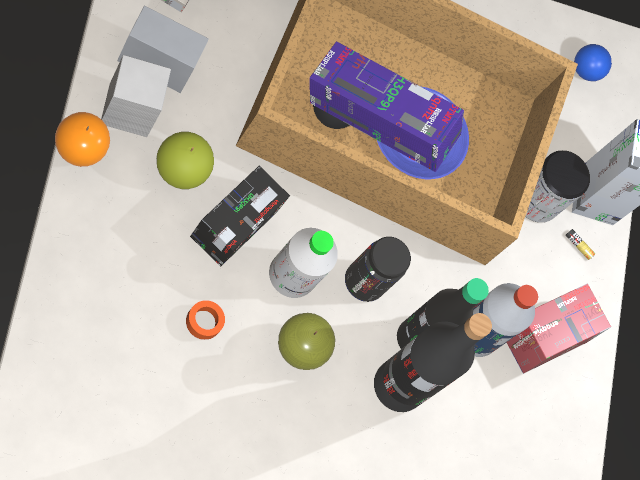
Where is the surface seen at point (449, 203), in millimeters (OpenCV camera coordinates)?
(178, -50, 2456)

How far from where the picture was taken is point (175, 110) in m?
2.513

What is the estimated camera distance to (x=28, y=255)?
2.382 m

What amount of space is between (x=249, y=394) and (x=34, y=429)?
294 mm

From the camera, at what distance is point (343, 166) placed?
96.97 inches

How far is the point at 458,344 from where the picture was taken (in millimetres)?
2245

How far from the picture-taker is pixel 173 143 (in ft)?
7.950

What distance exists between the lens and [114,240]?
2.423 meters

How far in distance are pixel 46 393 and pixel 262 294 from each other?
1.091 ft

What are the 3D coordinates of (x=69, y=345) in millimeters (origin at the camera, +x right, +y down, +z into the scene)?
(-331, 139, 2357)

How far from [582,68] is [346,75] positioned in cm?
43.9

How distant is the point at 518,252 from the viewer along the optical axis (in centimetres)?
260.1

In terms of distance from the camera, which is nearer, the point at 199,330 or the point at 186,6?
the point at 199,330

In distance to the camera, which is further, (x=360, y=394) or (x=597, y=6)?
(x=597, y=6)

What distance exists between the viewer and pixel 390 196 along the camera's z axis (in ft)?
8.178

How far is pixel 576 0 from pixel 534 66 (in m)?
1.207

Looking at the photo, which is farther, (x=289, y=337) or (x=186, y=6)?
(x=186, y=6)
